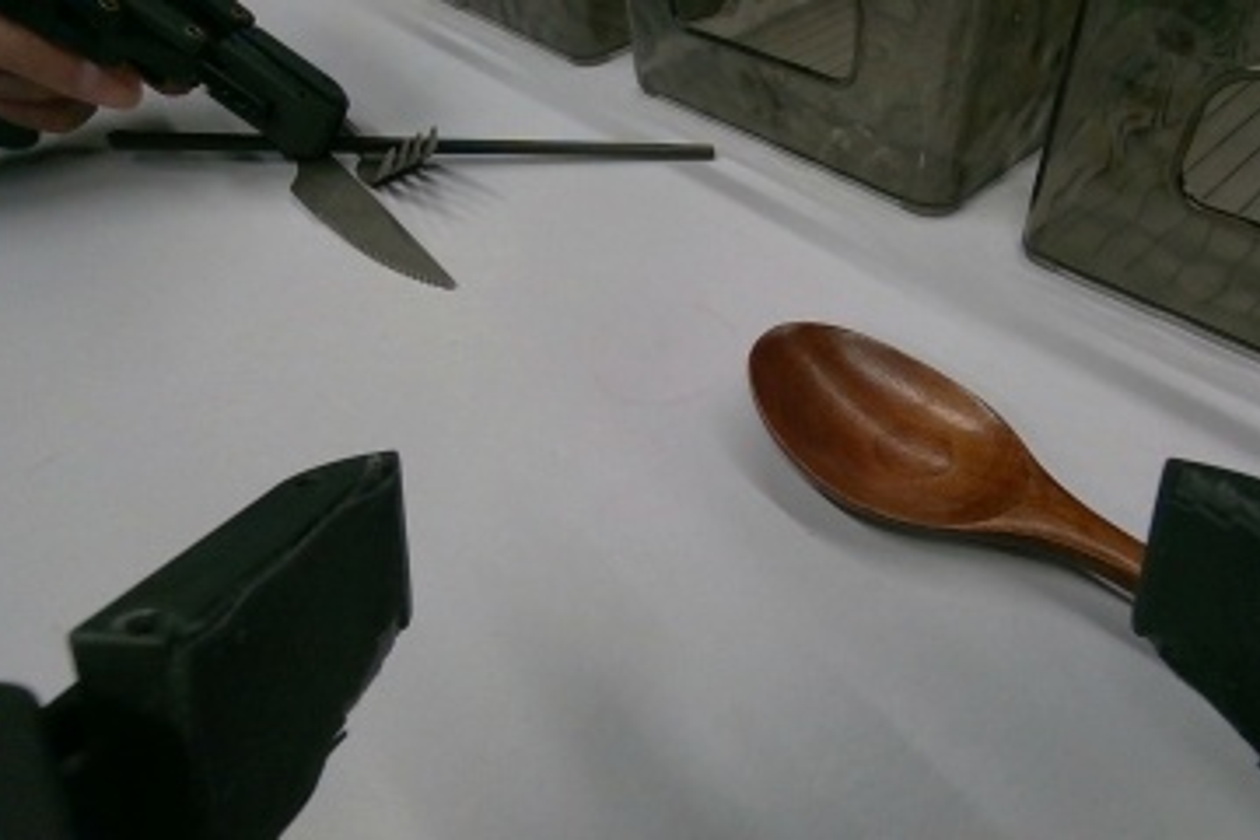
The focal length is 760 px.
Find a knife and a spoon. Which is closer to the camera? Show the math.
Knife: pixel (330, 190), depth ≈ 27.5 cm
Spoon: pixel (890, 435), depth ≈ 15.8 cm
Comparison: 15.8 < 27.5
Answer: spoon
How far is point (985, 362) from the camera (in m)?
0.186
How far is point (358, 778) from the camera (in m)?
0.135
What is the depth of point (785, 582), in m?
0.151
